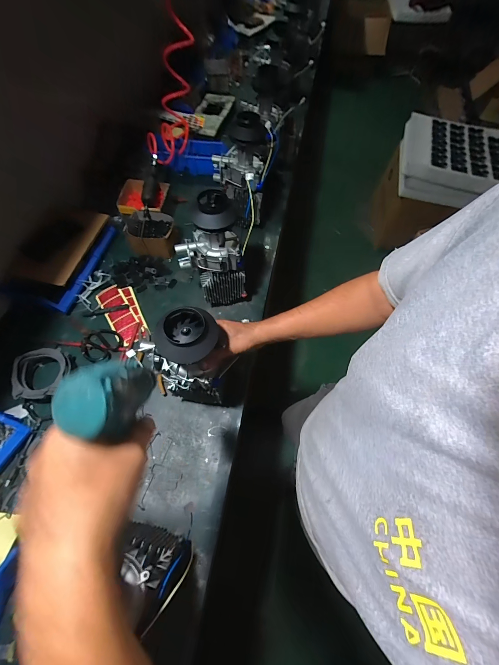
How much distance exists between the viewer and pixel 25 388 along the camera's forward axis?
0.663 m

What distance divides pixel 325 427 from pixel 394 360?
0.507 feet

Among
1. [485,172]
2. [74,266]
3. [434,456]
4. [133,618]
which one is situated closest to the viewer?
[434,456]

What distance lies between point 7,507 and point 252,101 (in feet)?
4.532

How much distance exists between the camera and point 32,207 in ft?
3.347

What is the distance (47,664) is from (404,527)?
21.1cm

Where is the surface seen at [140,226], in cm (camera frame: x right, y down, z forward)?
(-37.1, -36.1, 93.9)

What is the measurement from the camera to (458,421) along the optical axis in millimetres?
169

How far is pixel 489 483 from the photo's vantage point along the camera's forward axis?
0.147 m

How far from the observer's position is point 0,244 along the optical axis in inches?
40.10

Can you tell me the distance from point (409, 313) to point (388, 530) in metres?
0.174

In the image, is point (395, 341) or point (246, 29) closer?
point (395, 341)

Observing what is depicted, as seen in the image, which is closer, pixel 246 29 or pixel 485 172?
pixel 485 172

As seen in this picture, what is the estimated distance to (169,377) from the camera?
54.7 centimetres

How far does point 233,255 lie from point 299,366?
3.142 feet

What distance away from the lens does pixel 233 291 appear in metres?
0.793

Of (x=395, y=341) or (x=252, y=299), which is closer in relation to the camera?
(x=395, y=341)

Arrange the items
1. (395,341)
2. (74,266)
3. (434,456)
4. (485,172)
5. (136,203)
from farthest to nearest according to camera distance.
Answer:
(485,172)
(136,203)
(74,266)
(395,341)
(434,456)

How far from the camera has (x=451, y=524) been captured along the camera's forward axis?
0.519 feet

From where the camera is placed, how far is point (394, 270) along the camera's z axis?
0.358 meters

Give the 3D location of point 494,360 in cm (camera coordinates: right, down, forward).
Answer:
(14.5, 1.7, 16.2)

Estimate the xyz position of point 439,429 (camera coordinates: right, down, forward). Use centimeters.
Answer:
(12.1, 6.2, 17.5)

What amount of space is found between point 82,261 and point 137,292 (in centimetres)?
20.4
